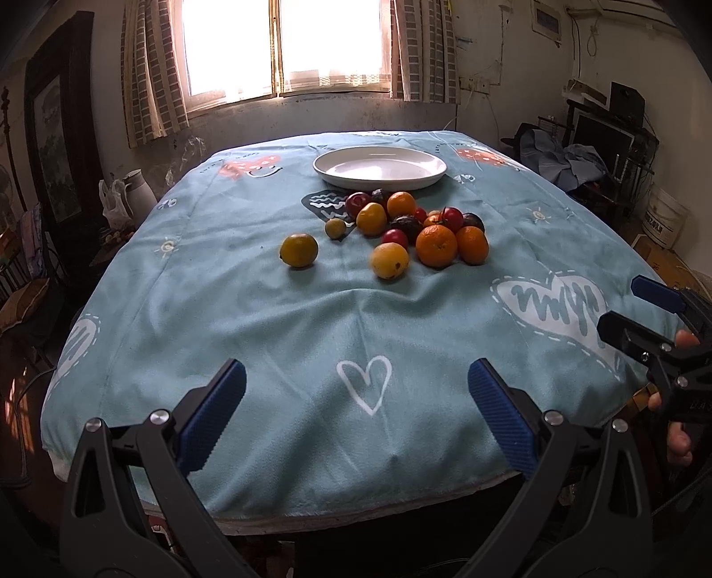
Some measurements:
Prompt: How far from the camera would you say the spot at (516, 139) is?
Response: 110.5 cm

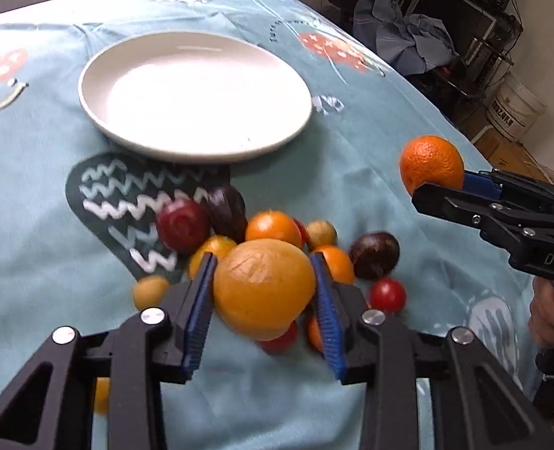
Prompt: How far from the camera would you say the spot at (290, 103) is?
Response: 32.3 cm

